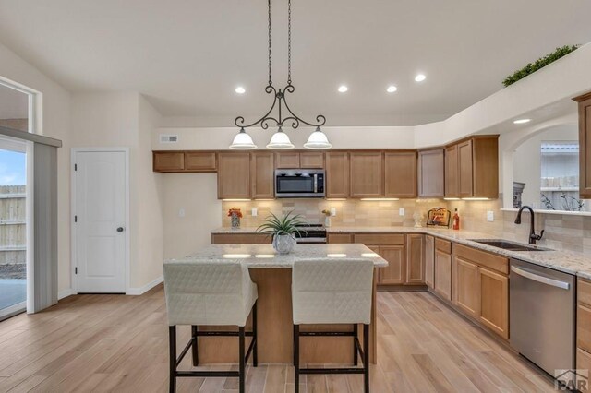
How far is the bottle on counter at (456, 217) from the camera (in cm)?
448.8
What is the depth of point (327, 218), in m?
4.879
